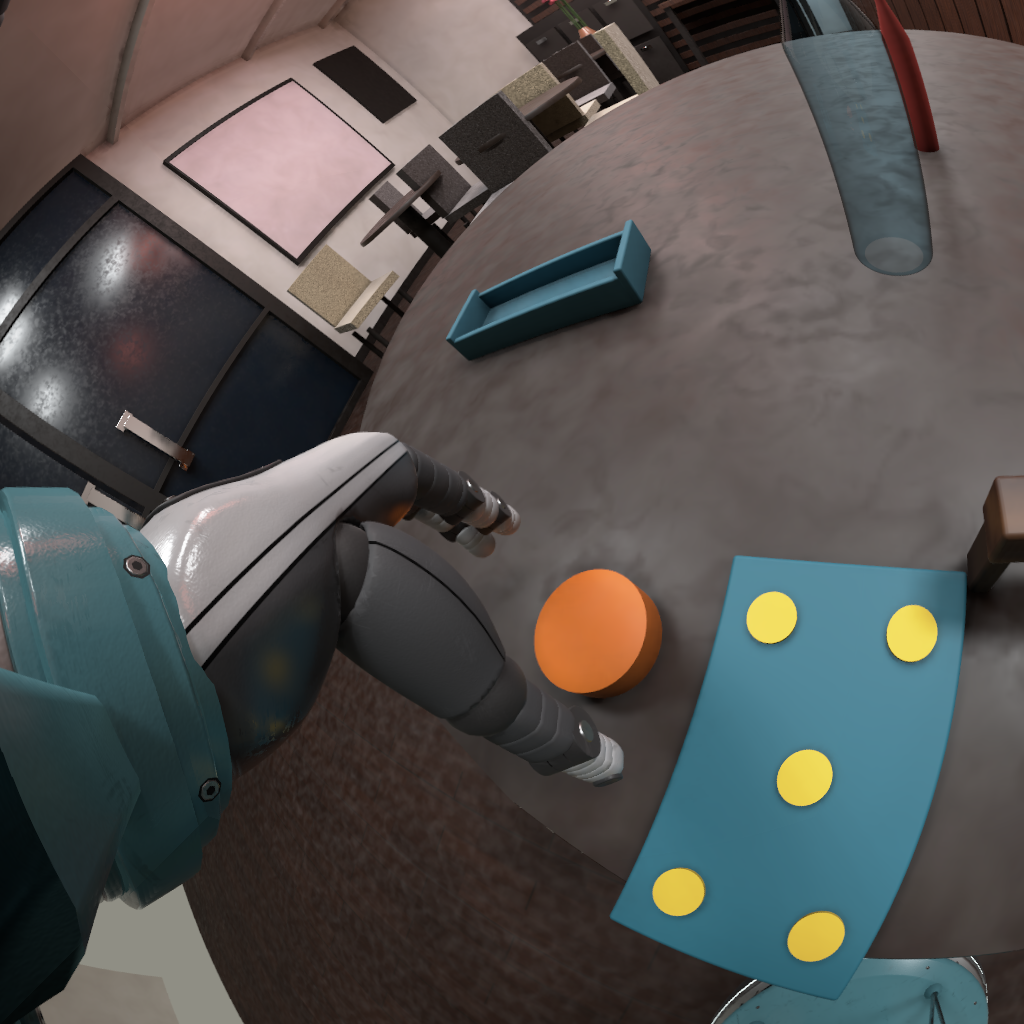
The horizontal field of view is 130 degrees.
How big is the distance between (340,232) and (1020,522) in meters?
4.553

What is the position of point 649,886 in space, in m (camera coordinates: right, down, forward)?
(0.052, 0.141, 0.123)

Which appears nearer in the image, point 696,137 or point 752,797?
point 752,797

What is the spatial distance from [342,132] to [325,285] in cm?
258.7

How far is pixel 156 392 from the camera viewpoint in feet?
6.892

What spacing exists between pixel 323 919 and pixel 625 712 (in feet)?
6.167

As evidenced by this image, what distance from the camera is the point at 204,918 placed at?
1561mm

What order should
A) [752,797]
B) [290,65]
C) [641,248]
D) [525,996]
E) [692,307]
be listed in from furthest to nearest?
[290,65] → [525,996] → [641,248] → [692,307] → [752,797]

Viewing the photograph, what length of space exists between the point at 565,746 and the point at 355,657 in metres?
0.061

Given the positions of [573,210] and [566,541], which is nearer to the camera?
[566,541]

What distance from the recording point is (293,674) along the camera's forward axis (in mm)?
61

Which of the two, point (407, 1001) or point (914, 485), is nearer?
point (914, 485)

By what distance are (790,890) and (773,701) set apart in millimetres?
72

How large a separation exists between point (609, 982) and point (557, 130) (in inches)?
143.53

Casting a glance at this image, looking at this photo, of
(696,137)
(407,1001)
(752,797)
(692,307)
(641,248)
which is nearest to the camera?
(752,797)

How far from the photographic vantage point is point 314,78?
2.893 meters

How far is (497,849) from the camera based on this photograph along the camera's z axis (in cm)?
92.2

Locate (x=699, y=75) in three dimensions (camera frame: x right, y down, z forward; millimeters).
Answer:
(365, -849, 524)

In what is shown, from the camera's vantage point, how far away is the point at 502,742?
0.342 feet

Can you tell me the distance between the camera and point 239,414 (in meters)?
2.531

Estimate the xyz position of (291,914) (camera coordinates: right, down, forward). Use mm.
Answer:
(-932, 1701, 1194)

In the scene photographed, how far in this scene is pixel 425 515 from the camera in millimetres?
193

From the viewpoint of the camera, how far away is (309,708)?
6.7 centimetres
